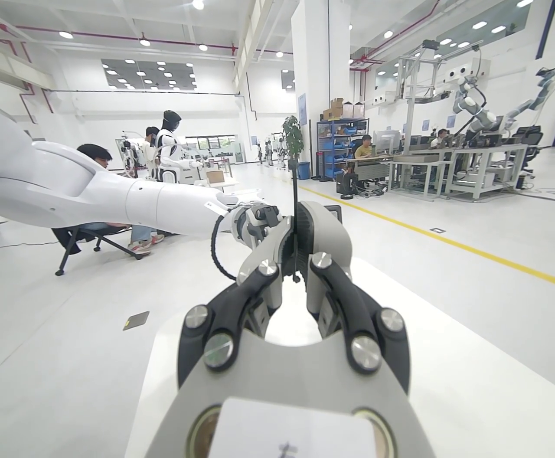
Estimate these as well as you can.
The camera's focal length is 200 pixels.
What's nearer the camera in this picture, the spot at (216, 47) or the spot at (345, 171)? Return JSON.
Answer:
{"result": "spot at (345, 171)"}
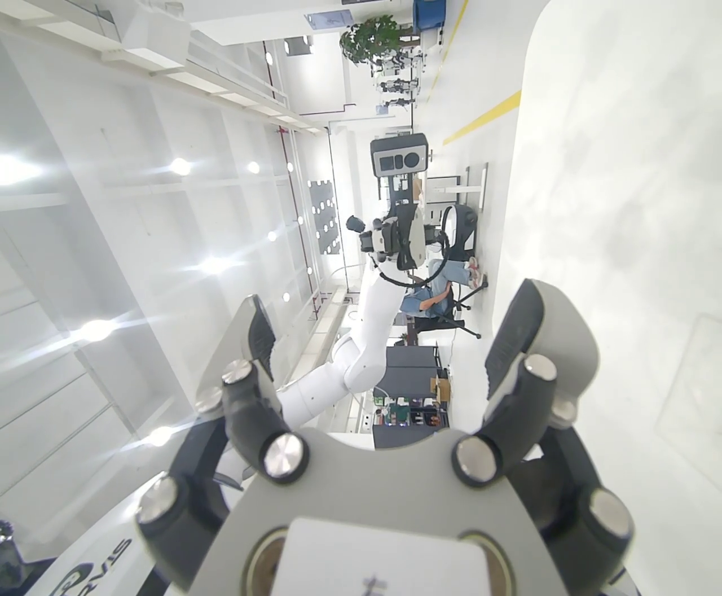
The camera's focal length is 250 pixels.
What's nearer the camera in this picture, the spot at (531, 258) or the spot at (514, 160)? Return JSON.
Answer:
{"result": "spot at (531, 258)"}
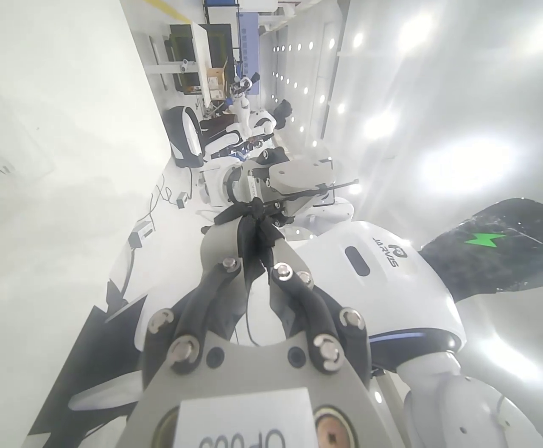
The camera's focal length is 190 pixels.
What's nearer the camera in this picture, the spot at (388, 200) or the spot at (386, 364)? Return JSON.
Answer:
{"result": "spot at (386, 364)"}
